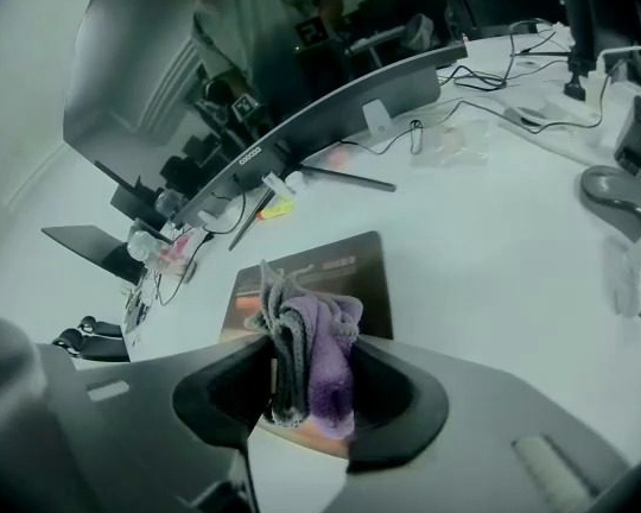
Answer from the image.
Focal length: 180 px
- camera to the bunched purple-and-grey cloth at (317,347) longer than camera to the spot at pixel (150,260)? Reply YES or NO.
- NO
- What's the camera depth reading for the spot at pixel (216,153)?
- 0.227 m
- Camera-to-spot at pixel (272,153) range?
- 0.303 m
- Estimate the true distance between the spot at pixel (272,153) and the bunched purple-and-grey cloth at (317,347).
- 0.336 m
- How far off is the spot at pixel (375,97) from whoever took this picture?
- 0.228 m
